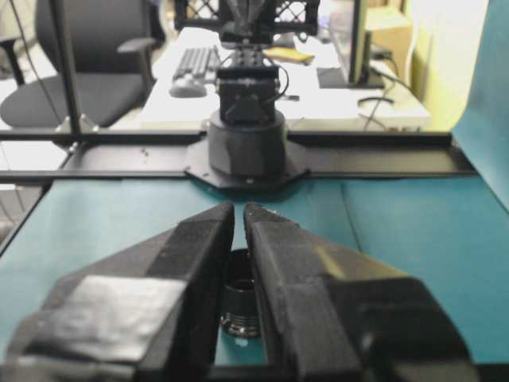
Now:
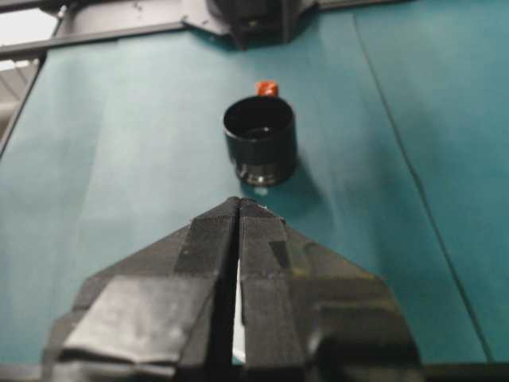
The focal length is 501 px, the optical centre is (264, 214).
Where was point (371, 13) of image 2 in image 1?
[358, 185]
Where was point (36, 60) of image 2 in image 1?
[39, 187]
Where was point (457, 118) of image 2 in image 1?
[435, 289]
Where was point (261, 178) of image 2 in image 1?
[242, 329]
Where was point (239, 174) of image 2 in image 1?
[223, 321]
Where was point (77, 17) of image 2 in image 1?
[87, 154]
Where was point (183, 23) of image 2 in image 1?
[185, 173]
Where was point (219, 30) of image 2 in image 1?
[218, 183]
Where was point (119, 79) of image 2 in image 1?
[117, 215]
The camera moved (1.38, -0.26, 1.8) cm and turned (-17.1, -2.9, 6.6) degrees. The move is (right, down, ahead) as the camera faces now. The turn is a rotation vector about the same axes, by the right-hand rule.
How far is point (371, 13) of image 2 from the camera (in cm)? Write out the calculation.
In image 1: (358, 185)
Lens distortion: small
With the camera's turn undone = (358, 185) rotated by (17.1, 2.9, -6.6) degrees = (379, 13)
Shift in x = 379 - 371 = 8 px, too small to triangulate
Estimated depth ~ 76.7 cm
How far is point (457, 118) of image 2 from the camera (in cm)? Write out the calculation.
In image 1: (435, 289)
Lens distortion: small
With the camera's turn undone = (435, 289) rotated by (17.1, 2.9, -6.6) degrees = (464, 116)
Shift in x = 464 - 457 = 7 px, too small to triangulate
Estimated depth ~ 56.1 cm
